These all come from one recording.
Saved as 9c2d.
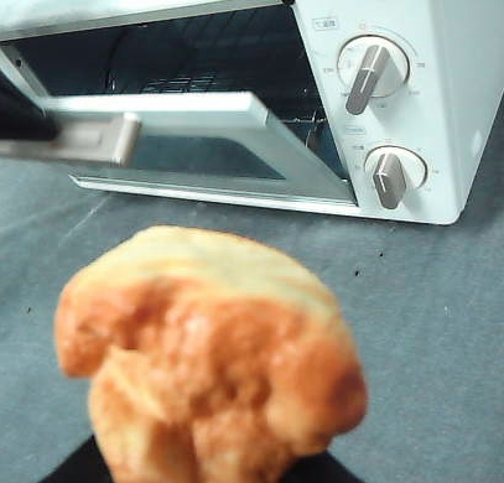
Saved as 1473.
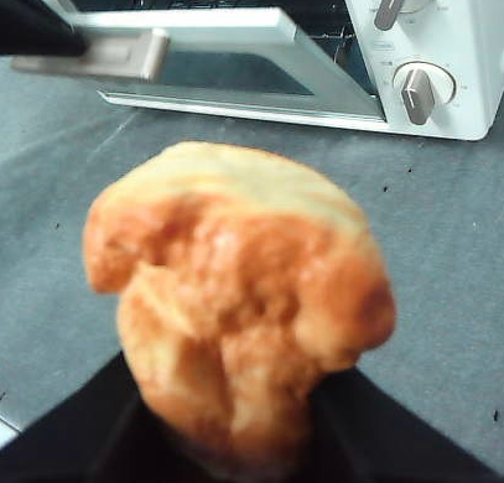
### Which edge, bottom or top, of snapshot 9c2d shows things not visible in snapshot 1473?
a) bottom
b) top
b

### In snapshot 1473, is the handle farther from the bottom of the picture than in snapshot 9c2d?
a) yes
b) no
a

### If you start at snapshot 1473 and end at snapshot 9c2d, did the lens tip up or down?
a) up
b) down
a

